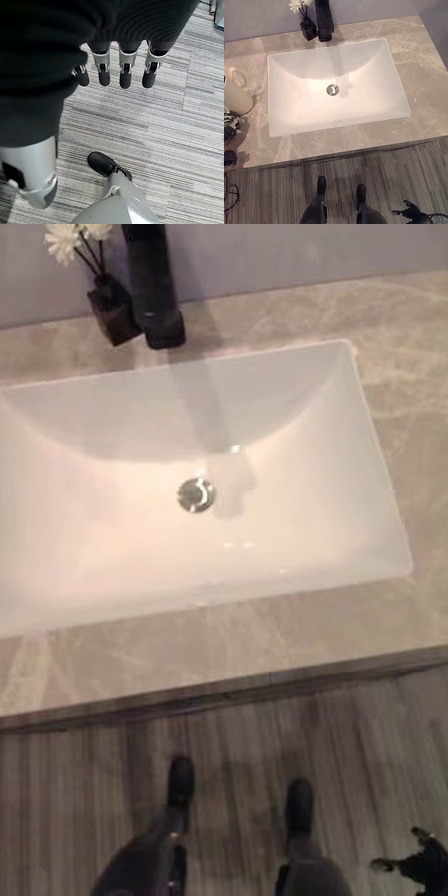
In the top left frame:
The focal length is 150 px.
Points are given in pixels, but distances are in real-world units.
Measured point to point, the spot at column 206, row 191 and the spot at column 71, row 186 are fifty centimetres apart.
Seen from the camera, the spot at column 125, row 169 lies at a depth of fifty-four centimetres.
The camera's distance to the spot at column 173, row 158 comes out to fifty-five centimetres.
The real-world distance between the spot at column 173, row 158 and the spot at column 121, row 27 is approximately fifty-eight centimetres.
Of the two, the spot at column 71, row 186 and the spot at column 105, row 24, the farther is the spot at column 71, row 186.
